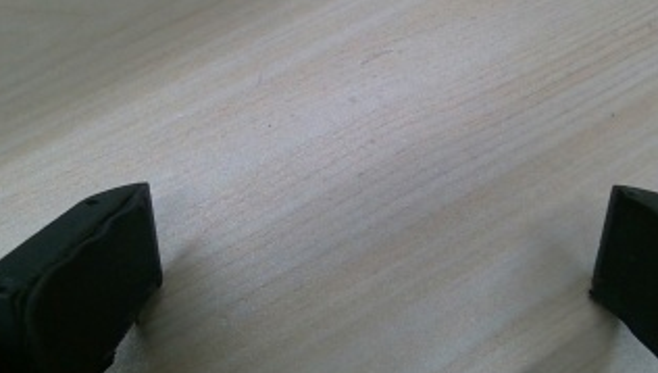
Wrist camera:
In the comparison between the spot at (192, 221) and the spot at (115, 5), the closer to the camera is the spot at (192, 221).
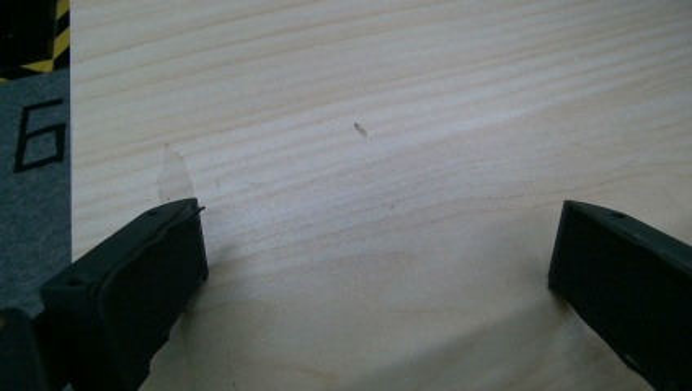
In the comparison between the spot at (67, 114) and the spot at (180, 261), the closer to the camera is the spot at (180, 261).
